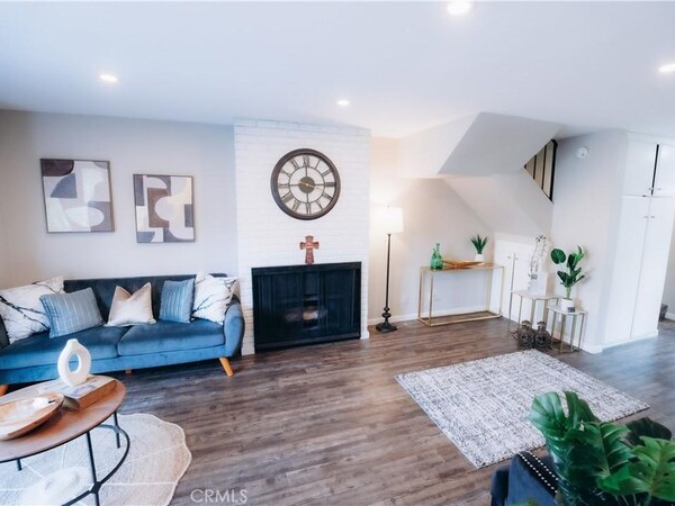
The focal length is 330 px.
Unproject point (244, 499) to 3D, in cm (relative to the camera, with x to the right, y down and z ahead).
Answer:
(-51, 135, 178)

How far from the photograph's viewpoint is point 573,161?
3.79 metres

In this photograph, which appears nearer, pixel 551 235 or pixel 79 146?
pixel 79 146

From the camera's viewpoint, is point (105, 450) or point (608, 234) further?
point (608, 234)

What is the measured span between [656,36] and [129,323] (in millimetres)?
4174

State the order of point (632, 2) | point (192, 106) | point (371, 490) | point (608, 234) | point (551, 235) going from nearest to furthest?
point (632, 2)
point (371, 490)
point (192, 106)
point (608, 234)
point (551, 235)

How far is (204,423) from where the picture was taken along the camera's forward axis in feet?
7.84

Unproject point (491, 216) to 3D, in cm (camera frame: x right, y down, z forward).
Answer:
(220, -52, 466)

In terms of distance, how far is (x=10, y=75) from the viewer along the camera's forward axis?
7.24 ft

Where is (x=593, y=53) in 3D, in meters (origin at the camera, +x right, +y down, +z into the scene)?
(1.37, -1.07, 1.74)

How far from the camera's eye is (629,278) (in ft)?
12.1

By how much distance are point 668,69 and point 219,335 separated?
374cm

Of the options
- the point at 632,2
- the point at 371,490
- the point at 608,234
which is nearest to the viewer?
the point at 632,2

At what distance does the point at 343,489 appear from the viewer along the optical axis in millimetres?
1841

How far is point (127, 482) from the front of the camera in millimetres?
1865

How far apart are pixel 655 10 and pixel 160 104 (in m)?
3.23

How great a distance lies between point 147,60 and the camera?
196cm

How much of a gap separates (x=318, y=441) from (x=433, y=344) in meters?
2.01

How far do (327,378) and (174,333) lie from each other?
1.45m

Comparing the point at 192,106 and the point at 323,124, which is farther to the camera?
the point at 323,124

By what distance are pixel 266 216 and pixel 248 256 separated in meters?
0.47

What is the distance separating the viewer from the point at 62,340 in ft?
8.96

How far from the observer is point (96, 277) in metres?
3.39
